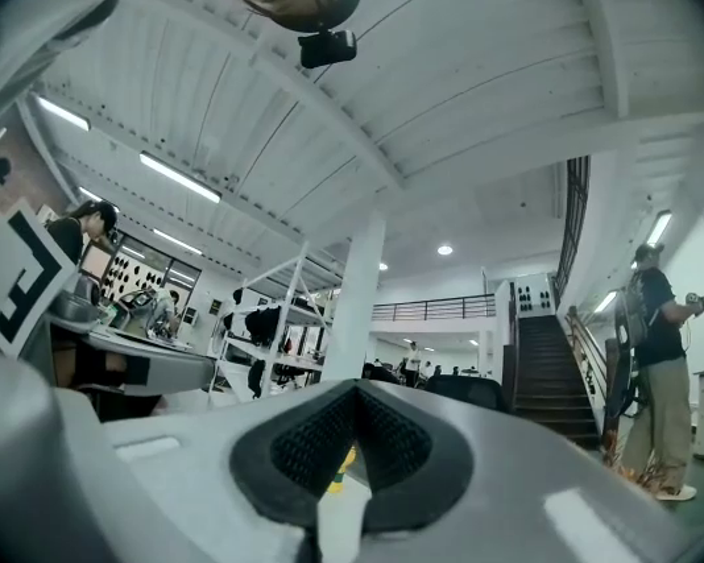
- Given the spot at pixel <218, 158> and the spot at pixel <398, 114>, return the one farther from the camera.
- the spot at pixel <218, 158>
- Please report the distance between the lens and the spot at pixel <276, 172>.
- 6.7 feet
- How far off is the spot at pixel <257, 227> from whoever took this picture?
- 10.6 feet
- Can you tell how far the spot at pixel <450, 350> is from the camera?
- 20.0 feet
